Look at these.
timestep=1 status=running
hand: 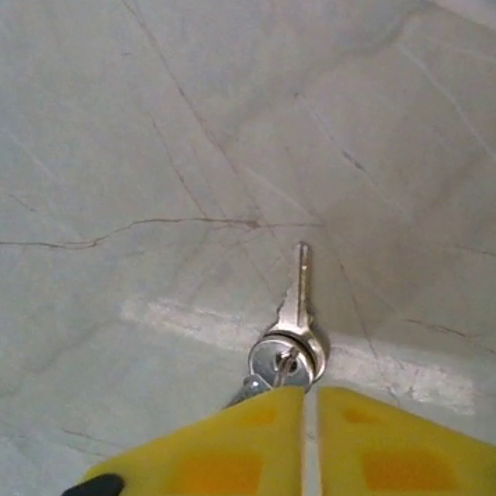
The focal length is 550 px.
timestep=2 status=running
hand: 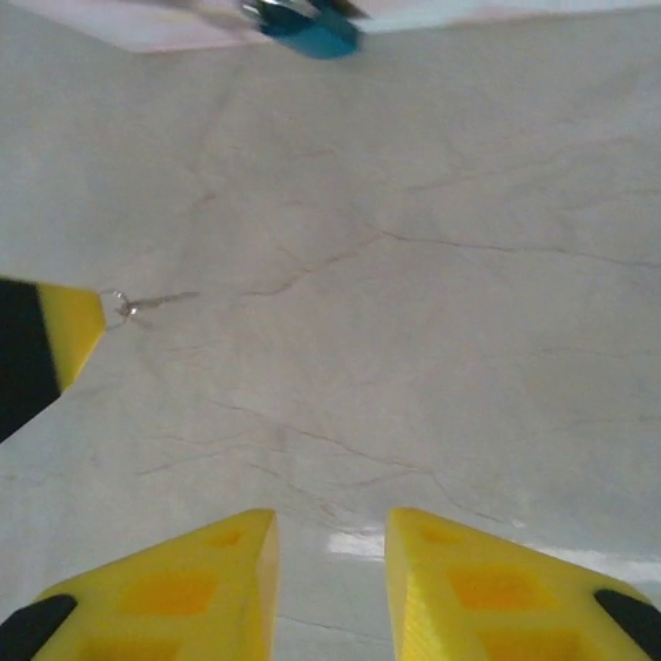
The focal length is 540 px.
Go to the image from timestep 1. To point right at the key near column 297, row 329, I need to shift 0.003 meters left and 0.001 meters up.
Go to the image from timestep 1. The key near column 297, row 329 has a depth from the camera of 0.110 meters.
